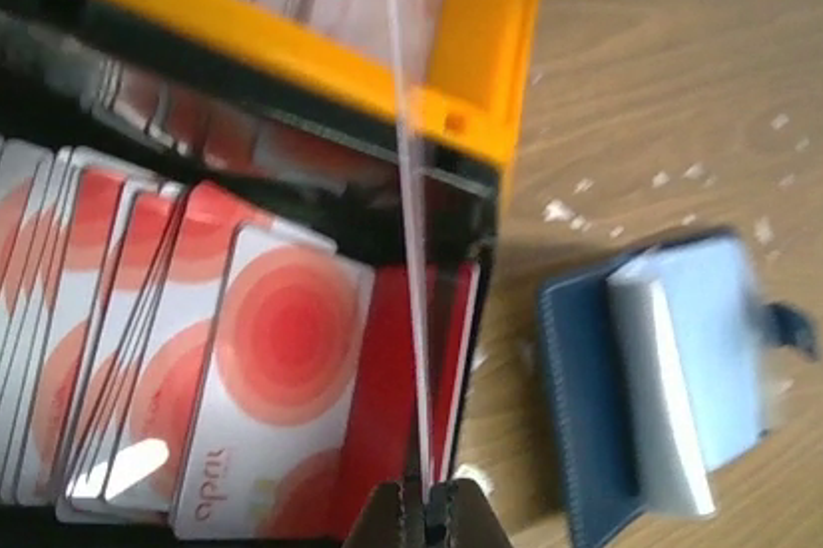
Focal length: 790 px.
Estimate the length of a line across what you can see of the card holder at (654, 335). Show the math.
Actual span: about 11.3 cm
Edges: (659, 243), (706, 514)
Span in the image = sqrt((706 - 659)^2 + (514 - 243)^2) = 275 px
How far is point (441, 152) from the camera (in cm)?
18.7
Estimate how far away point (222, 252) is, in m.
0.22
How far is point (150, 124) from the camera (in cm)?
18.5
